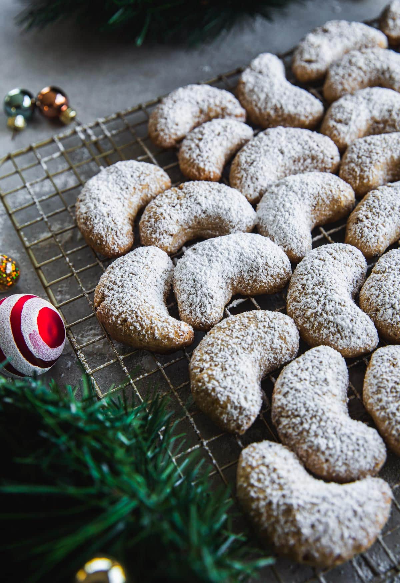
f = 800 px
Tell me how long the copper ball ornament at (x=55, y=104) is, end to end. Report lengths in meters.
0.028 m

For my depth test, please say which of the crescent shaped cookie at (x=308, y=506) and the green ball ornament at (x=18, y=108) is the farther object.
the green ball ornament

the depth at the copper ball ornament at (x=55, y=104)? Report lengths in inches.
19.9 in

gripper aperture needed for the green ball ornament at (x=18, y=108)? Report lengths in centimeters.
1.9 cm

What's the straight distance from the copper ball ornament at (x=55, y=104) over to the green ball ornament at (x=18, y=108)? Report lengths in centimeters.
2.4 cm

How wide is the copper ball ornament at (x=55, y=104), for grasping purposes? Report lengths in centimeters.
2.0 cm

